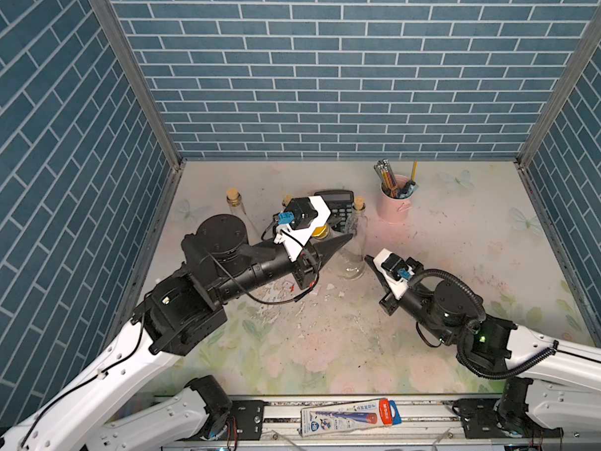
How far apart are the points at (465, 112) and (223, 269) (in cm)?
96.5
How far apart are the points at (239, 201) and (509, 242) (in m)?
0.777
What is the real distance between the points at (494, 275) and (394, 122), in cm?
53.0
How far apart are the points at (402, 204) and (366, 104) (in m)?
0.332
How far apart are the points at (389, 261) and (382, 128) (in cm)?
67.0
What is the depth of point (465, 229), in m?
1.064
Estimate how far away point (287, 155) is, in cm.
126.8
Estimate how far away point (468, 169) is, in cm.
122.3
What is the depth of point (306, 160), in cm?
127.1
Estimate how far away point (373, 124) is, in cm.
115.9
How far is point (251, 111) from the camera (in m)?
1.119
